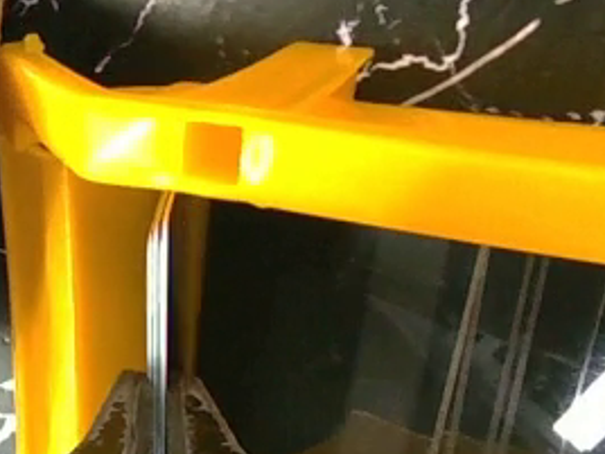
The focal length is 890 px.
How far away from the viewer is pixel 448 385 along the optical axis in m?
0.187

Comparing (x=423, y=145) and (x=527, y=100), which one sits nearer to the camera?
(x=423, y=145)

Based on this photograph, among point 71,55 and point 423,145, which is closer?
point 423,145

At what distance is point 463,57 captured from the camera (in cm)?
16.8

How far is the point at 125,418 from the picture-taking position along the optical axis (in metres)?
0.117

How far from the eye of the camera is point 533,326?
180mm

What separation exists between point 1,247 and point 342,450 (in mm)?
91

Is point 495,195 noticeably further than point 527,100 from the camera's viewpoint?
No

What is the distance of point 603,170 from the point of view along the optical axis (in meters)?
0.105

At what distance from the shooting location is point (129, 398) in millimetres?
128

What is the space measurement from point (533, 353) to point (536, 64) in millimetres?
56

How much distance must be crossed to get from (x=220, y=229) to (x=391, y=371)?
0.047 m

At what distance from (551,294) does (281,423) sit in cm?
6.4

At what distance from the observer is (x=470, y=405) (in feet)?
0.615

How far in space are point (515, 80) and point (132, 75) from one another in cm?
7.4

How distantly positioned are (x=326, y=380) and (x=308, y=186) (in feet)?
0.287

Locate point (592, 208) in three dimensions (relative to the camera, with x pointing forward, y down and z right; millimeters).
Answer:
(106, -2, 32)

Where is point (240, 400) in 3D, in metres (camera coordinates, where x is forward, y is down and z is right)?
(0.198, 0.039, -0.014)

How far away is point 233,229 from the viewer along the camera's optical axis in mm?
186

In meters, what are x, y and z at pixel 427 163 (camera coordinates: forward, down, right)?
(0.109, -0.007, 0.015)

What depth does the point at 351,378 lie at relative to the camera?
7.53 inches
